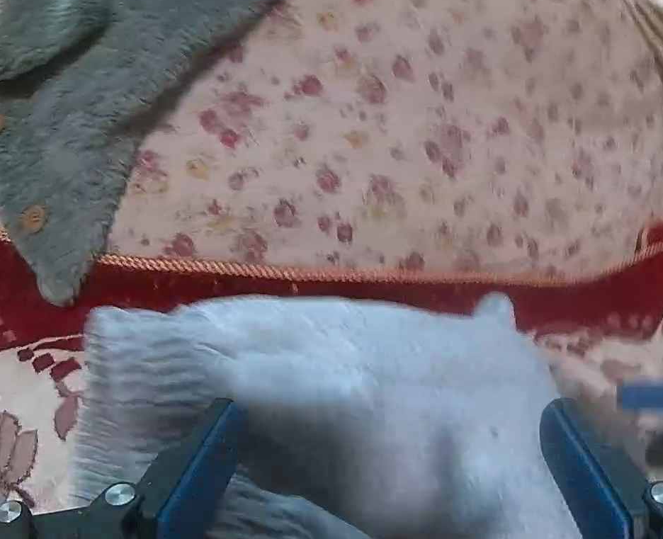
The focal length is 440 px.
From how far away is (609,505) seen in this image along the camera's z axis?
6.4 cm

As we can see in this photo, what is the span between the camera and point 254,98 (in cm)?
44.5

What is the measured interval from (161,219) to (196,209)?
3.9 cm

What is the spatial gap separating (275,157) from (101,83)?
20.4cm

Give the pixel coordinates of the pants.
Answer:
(354, 445)

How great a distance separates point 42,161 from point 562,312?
0.653m

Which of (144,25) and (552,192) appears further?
(552,192)

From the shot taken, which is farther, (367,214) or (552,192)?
(552,192)

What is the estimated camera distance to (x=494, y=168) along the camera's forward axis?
1.720 feet

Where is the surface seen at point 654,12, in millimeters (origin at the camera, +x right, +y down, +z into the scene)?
(526, -453, 490)

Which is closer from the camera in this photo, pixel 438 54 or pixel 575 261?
pixel 438 54

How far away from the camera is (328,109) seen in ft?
1.518

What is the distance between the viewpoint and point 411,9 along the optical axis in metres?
0.455

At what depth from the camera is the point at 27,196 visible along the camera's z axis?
14.45 inches

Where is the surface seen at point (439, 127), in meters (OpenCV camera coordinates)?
(0.127, -0.174, 0.498)

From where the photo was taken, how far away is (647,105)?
0.587 m

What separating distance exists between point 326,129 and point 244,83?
107 millimetres

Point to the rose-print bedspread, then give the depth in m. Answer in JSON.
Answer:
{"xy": [396, 93], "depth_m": 0.477}

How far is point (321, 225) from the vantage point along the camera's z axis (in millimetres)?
468
